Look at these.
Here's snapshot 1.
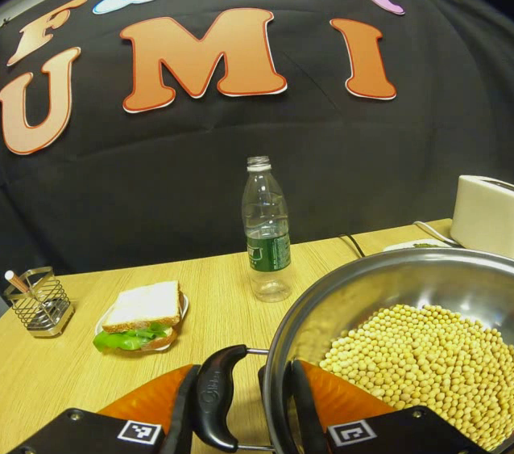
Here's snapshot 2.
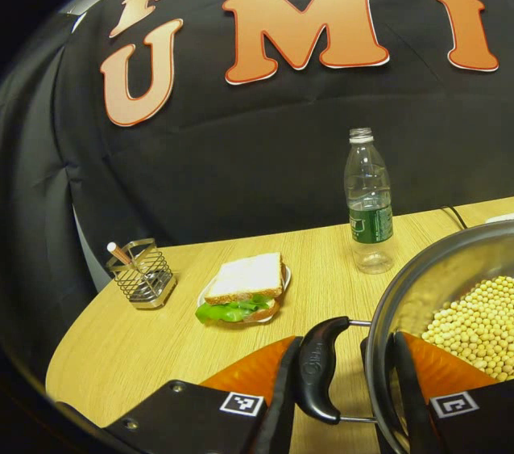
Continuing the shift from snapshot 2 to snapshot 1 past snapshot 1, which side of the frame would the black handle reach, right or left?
left

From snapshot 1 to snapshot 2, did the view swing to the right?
no

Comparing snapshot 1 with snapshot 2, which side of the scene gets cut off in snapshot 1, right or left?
left

